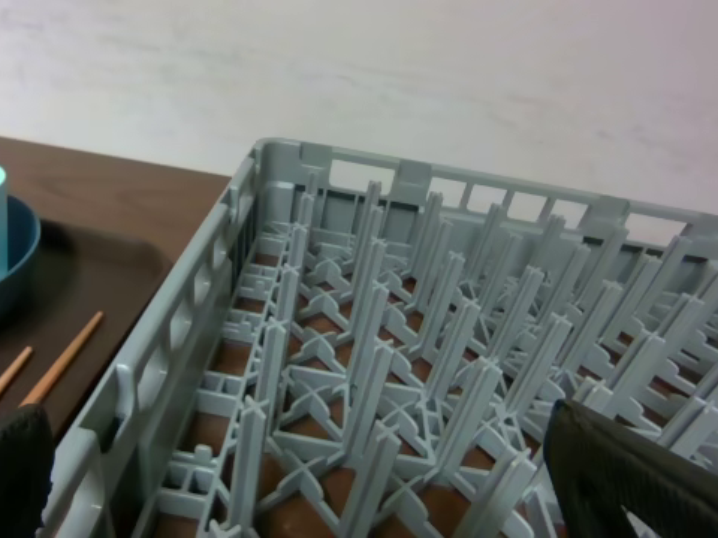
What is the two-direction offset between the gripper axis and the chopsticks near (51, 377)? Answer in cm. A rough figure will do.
It's 15 cm left and 11 cm down.

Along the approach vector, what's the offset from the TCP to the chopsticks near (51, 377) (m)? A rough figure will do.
Looks like 0.17 m.

